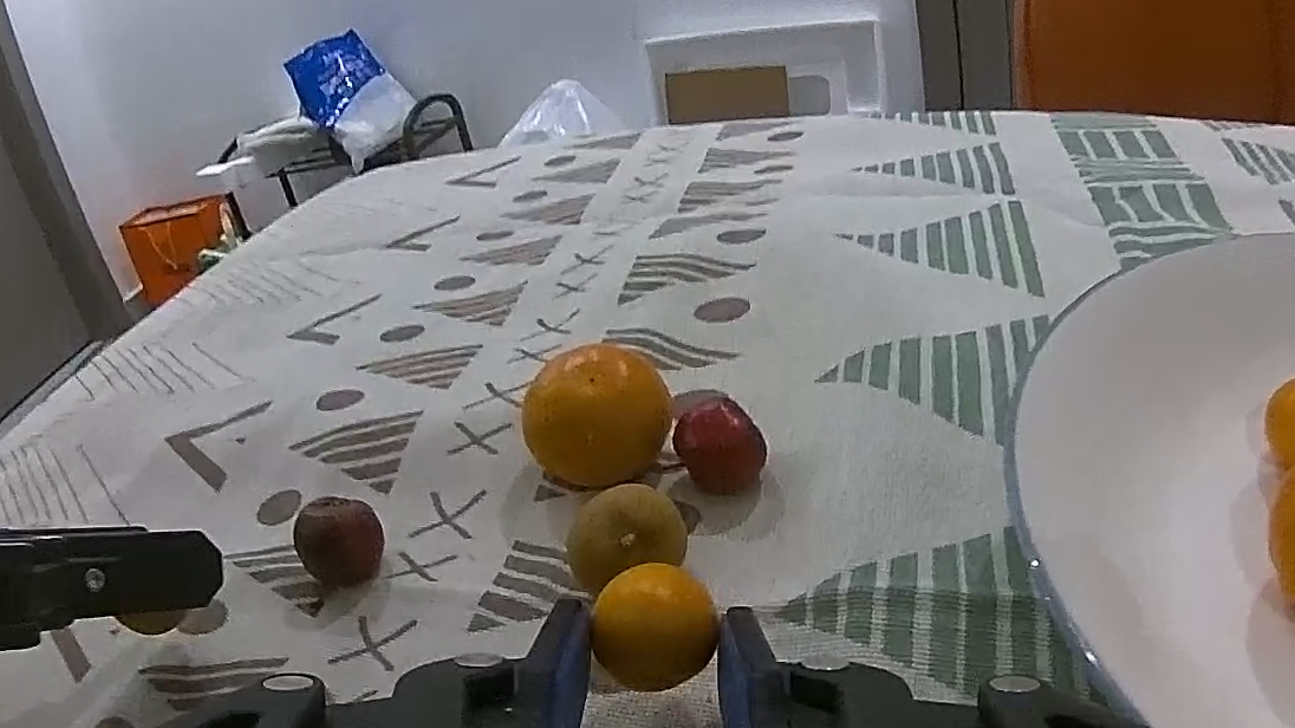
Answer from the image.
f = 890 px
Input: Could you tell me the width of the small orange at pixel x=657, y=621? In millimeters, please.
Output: around 20 millimeters
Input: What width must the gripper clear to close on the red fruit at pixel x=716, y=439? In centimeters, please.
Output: around 2.0 centimeters
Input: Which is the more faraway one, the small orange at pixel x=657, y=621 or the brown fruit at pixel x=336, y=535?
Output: the brown fruit
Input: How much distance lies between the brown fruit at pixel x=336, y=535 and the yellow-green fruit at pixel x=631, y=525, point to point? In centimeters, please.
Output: around 8.4 centimeters
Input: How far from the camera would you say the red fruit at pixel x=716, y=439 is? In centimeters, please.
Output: around 22.1 centimeters
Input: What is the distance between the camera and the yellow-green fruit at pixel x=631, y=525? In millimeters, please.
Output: around 198 millimeters
